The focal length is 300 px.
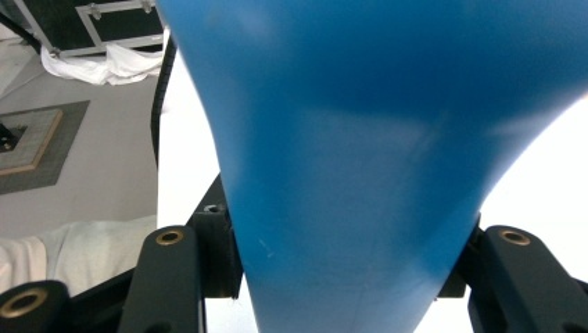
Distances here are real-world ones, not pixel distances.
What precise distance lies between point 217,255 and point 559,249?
0.282 metres

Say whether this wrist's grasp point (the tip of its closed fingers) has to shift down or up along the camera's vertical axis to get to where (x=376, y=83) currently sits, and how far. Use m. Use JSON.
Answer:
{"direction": "up", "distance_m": 0.018}

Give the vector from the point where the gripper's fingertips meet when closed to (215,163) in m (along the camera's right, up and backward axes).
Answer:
(-0.091, 0.013, -0.207)

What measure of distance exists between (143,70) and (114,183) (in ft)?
2.500

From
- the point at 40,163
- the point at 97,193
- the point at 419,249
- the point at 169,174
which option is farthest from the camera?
the point at 40,163

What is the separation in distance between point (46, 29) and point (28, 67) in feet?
1.371

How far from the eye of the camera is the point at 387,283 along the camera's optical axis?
67mm

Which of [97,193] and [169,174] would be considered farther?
[97,193]

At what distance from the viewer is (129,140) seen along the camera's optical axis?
134.2 centimetres

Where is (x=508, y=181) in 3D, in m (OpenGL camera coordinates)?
(0.204, -0.013, -0.283)

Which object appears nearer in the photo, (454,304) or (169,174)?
(454,304)

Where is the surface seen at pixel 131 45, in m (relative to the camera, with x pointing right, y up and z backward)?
(-0.914, 0.691, -1.691)

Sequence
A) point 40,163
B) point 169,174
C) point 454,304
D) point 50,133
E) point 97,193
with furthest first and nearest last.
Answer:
point 50,133, point 40,163, point 97,193, point 169,174, point 454,304

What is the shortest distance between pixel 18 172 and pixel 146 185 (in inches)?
22.32

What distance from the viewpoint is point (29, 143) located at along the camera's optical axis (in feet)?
4.336

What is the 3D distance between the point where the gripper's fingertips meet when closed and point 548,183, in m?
0.285

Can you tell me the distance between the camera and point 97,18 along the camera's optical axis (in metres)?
1.582

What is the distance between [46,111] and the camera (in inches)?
58.46

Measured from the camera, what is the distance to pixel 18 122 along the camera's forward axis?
142.9cm

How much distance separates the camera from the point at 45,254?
37.1 cm

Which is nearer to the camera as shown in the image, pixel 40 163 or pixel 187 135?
pixel 187 135

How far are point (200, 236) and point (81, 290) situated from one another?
1.236 feet

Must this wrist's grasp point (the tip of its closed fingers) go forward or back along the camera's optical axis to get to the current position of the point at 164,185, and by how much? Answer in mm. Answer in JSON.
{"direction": "forward", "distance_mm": 190}

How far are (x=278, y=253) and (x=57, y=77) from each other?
2237 millimetres

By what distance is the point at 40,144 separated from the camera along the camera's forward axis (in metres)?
1.314

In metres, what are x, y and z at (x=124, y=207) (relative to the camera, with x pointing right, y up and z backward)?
(-0.618, -0.147, -1.098)

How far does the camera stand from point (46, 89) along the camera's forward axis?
65.28 inches
